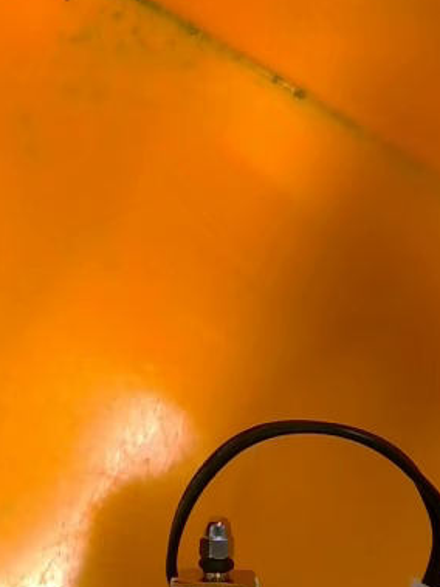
Camera-to-pixel x=293, y=99 range in inches?
around 5.8 inches
Depth of pixel x=244, y=68 from the viewer in inches?
around 5.8 inches
What distance separates pixel x=208, y=234 from the camera in inches?
around 5.6 inches
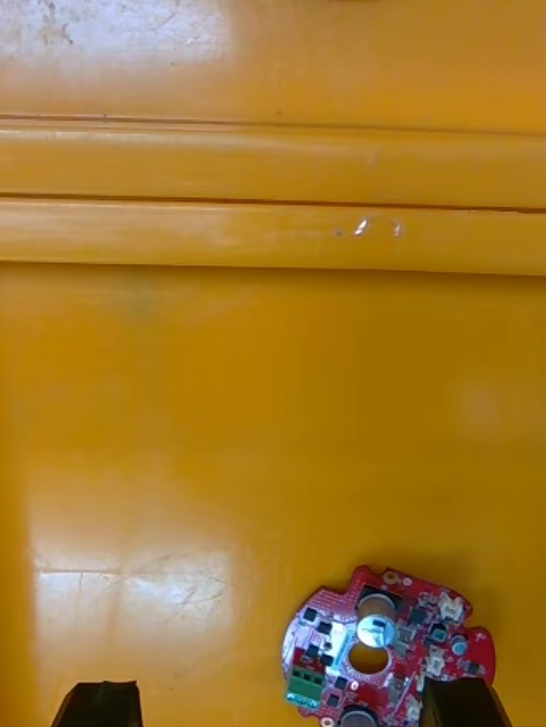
Camera-to-pixel x=231, y=659 range in inches?
around 10.5 inches
Depth of pixel x=35, y=710 from the viewer in inches?
around 10.8 inches
What distance separates pixel x=276, y=328 from the camera in inches?
around 8.8 inches
